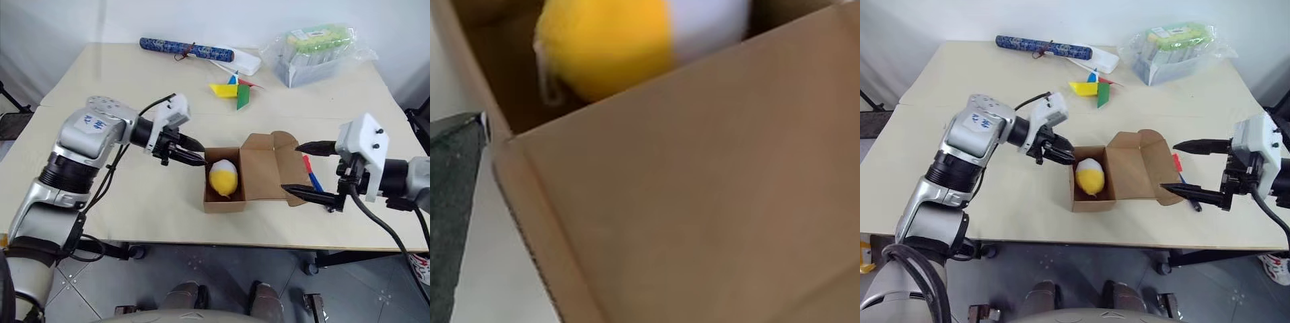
Input: What's the camera depth reading for the spot at pixel x=730, y=60?
1. 22.3 cm 2. 33.5 cm 3. 14.8 cm
Output: 1.
Input: Along the viewing direction, how far away is the spot at pixel x=716, y=94?
1. 21.7 cm 2. 10.2 cm
Output: 1.
Input: Order the spot at pixel x=543, y=26 and the spot at pixel x=571, y=267 by distance to the camera: which is closest?
1. the spot at pixel x=543, y=26 2. the spot at pixel x=571, y=267
Output: 2.
